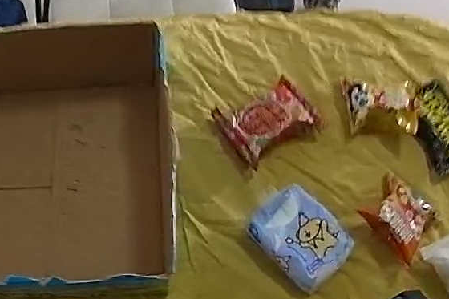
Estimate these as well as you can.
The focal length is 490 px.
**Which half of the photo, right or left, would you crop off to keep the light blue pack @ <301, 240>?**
left

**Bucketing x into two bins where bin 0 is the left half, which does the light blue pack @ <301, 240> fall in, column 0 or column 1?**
column 1

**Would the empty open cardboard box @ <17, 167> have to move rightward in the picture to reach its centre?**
yes

